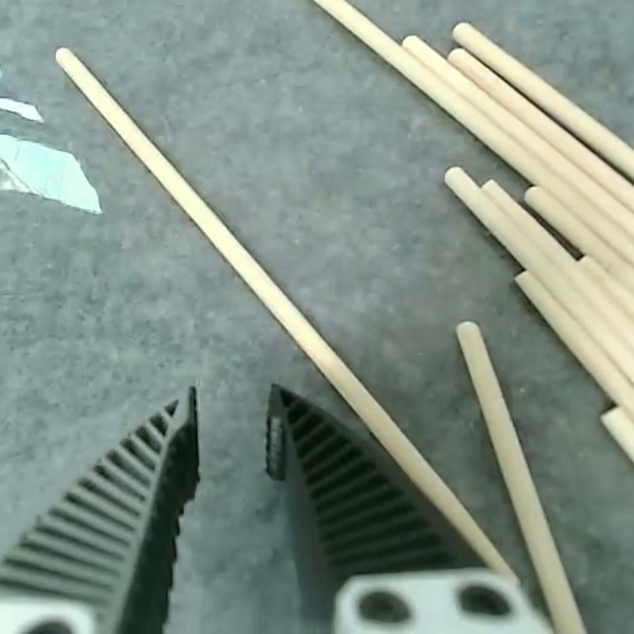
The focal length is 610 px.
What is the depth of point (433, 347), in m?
0.16
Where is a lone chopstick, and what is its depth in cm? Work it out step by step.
Position in the image: (263, 287)
Edges: (60, 48), (510, 576)
Span in the image = sqrt((510 - 60)^2 + (576 - 48)^2) = 694 px
True span: about 19.5 cm
Depth = focal length * true span / span in the image = 610 * 19.5 / 694 = 17.1 cm
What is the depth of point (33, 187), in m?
0.18
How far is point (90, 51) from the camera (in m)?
0.20
